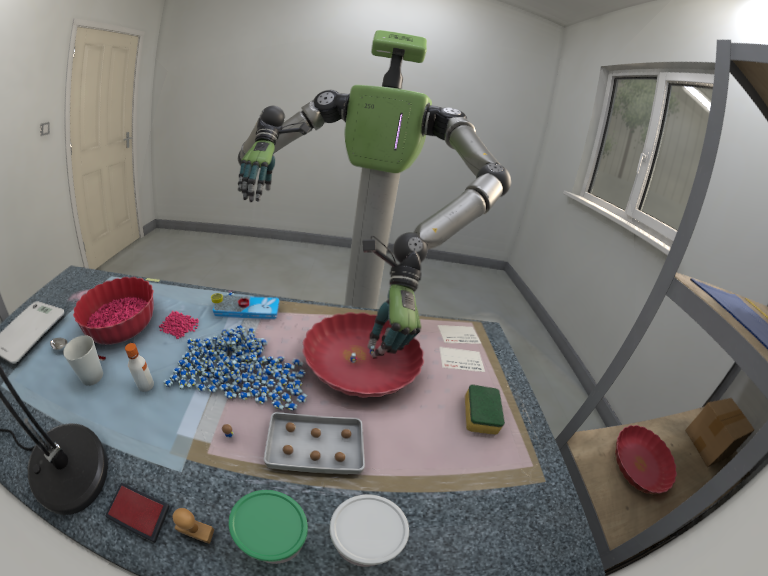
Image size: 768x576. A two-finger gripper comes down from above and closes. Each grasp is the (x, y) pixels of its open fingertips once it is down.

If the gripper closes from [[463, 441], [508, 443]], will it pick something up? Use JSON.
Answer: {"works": false, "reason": "misses"}

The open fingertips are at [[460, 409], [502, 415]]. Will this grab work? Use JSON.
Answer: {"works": true}

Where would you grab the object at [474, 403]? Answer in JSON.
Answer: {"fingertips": [[460, 419], [504, 429]]}

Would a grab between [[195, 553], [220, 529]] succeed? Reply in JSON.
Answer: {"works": false, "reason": "misses"}

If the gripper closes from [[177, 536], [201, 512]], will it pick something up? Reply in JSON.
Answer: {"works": true}

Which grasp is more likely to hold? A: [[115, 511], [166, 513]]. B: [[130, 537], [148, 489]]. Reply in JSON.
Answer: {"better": "B", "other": "too_narrow"}

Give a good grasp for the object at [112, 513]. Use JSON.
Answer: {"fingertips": [[126, 536], [148, 487]]}

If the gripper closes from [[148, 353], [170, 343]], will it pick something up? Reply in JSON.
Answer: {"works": false, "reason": "misses"}

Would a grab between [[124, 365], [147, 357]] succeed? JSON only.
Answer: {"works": true}

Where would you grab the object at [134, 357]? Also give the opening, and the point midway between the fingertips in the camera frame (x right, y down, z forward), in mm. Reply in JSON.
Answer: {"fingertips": [[124, 366], [147, 356]], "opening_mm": 49, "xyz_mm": [-430, 128, 430]}

